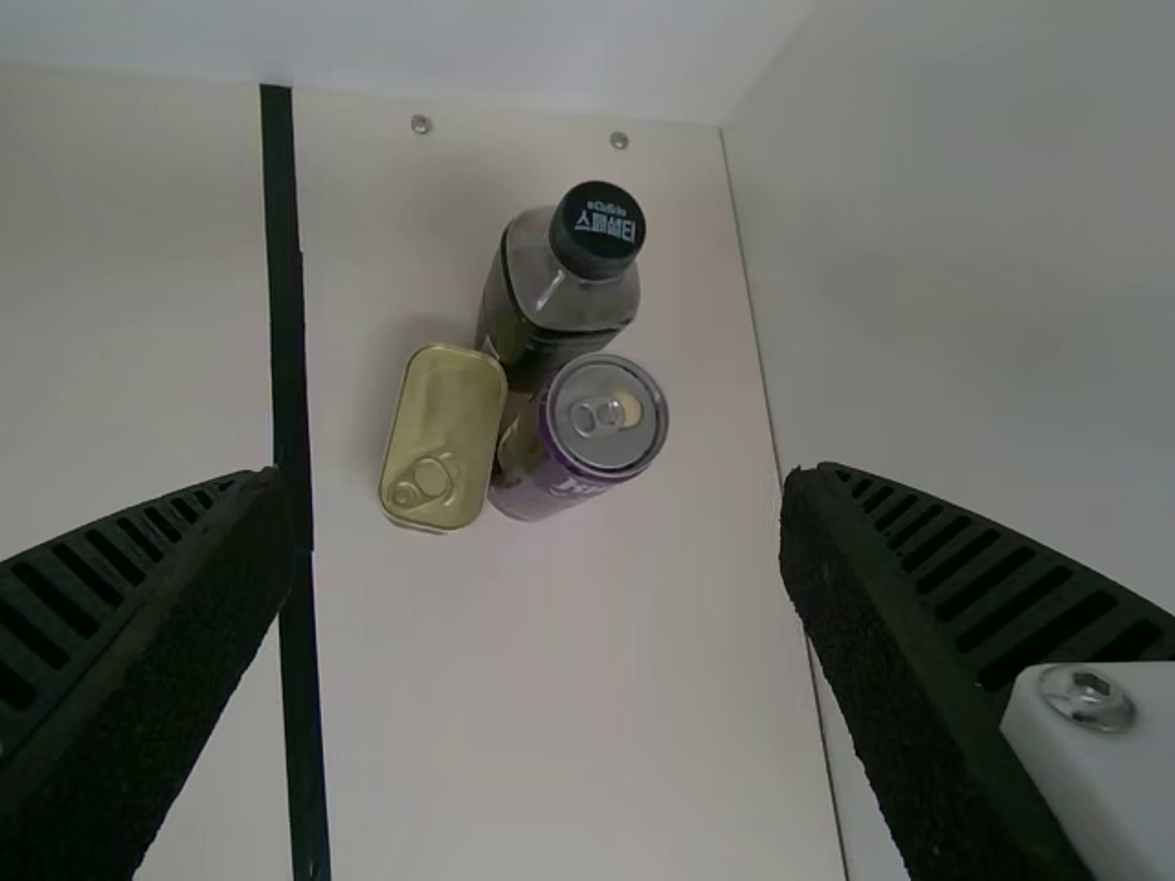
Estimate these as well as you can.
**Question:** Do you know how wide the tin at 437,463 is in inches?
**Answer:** The span of the tin at 437,463 from edge to edge is 2.1 inches.

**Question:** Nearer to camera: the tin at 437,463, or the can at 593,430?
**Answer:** Of the tin at 437,463 and the can at 593,430, the one in front from the camera's view is the can.

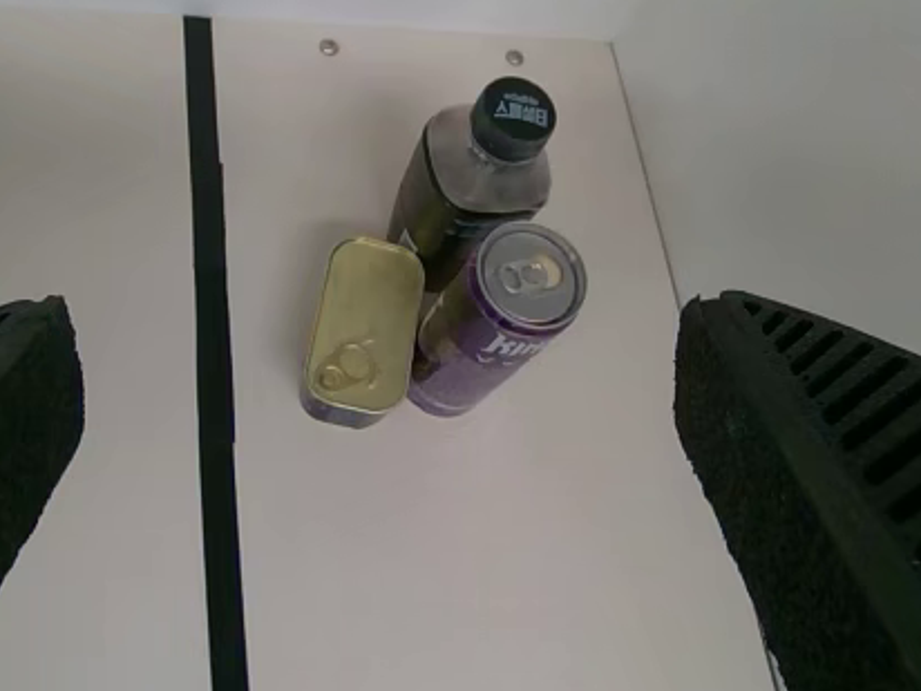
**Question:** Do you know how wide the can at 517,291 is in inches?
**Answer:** The span of the can at 517,291 from edge to edge is 2.0 inches.

